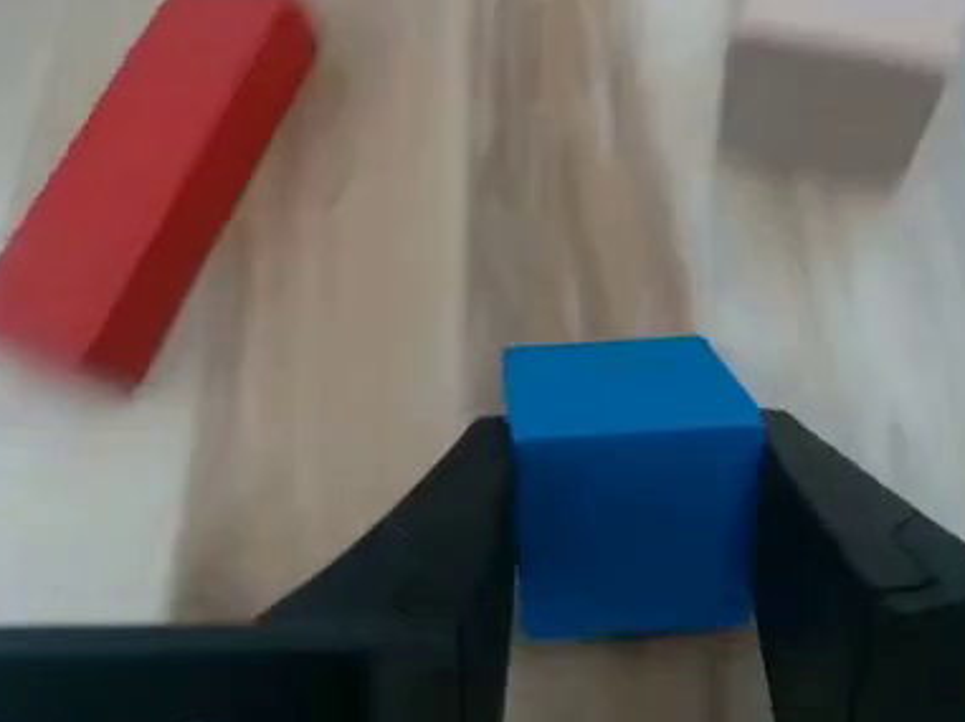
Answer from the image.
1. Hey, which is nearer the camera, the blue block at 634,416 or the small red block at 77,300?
the blue block
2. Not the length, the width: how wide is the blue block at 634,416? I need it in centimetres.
2.6 centimeters
